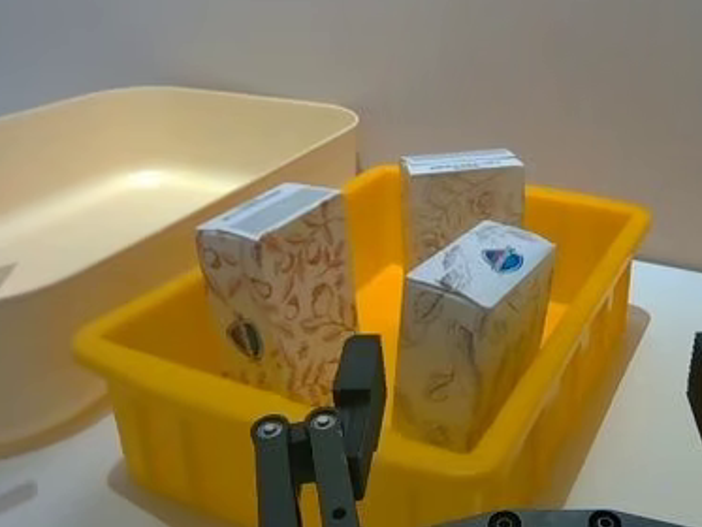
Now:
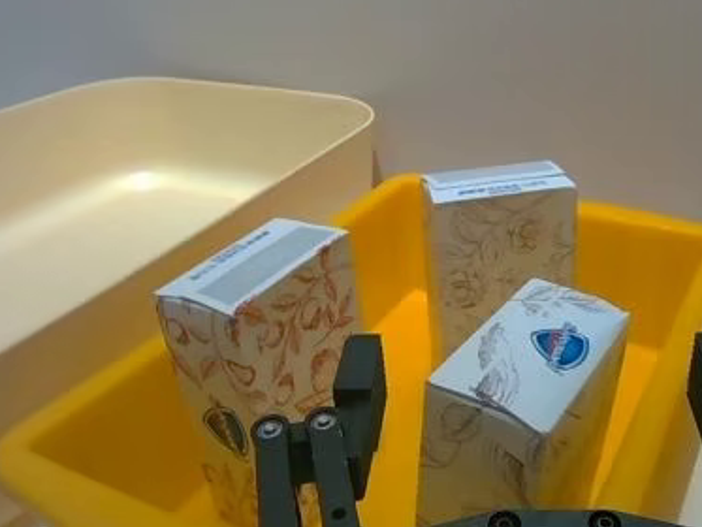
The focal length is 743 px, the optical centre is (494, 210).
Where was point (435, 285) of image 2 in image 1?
[410, 245]
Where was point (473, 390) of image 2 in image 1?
[437, 281]
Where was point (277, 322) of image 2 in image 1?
[289, 253]
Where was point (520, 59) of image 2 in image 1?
[484, 72]
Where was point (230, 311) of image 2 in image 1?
[256, 238]
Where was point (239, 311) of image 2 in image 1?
[263, 239]
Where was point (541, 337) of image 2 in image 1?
[488, 253]
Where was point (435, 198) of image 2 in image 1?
[412, 171]
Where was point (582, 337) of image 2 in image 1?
[519, 255]
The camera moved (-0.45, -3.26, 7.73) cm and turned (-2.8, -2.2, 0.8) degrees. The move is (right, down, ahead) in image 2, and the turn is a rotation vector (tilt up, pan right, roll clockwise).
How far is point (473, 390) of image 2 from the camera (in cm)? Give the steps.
In image 1: (437, 281)
Lens distortion: small
With the camera's turn undone = (437, 281) rotated by (2.8, 2.2, -0.8) degrees = (467, 245)
Parallax in y = 245 − 390 = -145 px
Pixels from centre = 245 − 210 = 35 px
Depth = (focal length × move down − pixels from centre × move ahead) ÷ parallax = (743 × (-3.26) − 35 × 7.73) ÷ (-145) = (-2422.18 − 270.55) ÷ (-145) = -2692.73 ÷ (-145) = 18.6 cm
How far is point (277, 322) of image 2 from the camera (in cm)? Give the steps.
In image 1: (289, 253)
Lens distortion: small
With the camera's turn undone = (289, 253) rotated by (2.8, 2.2, -0.8) degrees = (320, 219)
Parallax in y = 219 − 322 = -103 px
Pixels from centre = 219 − 210 = 9 px
Depth = (focal length × move down − pixels from centre × move ahead) ÷ parallax = (743 × (-3.26) − 9 × 7.73) ÷ (-103) = (-2422.18 − 69.57) ÷ (-103) = -2491.75 ÷ (-103) = 24.2 cm
